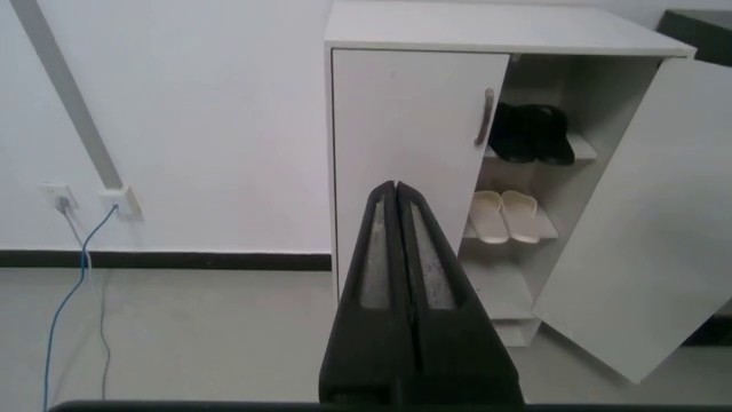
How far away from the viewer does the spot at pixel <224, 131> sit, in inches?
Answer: Depth: 32.5 inches.
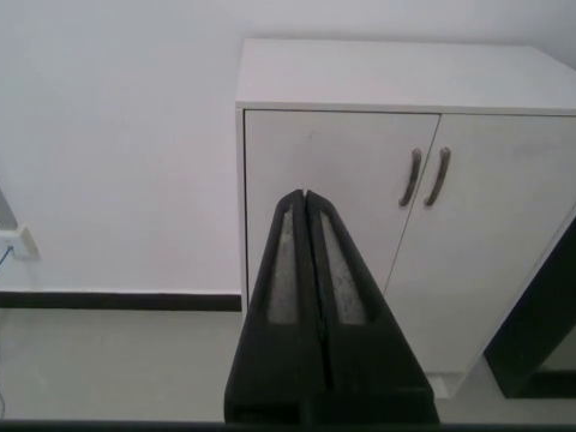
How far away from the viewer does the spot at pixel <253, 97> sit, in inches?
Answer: Depth: 17.3 inches.
